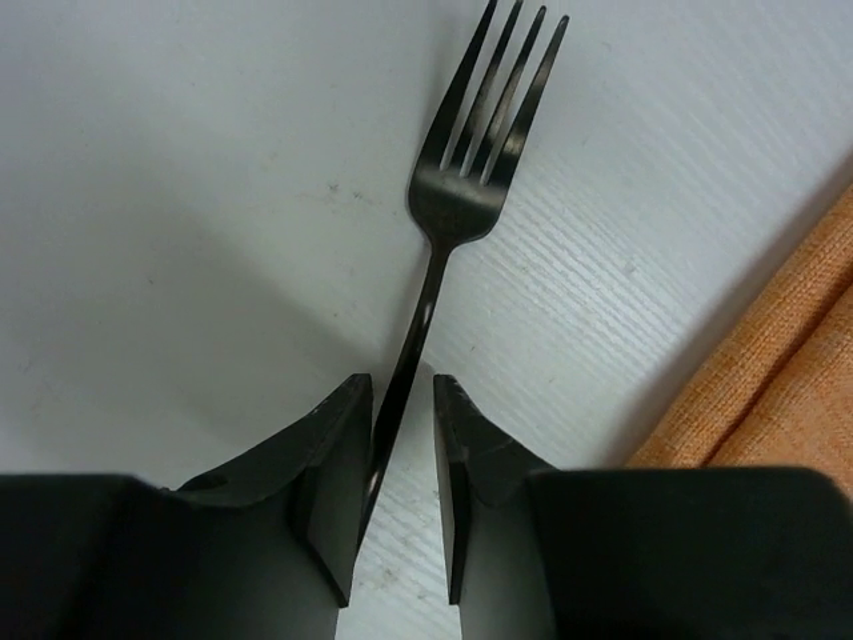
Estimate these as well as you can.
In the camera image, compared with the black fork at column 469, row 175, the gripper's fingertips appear lower.
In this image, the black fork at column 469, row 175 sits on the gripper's right.
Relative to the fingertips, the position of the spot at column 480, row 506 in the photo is lower.
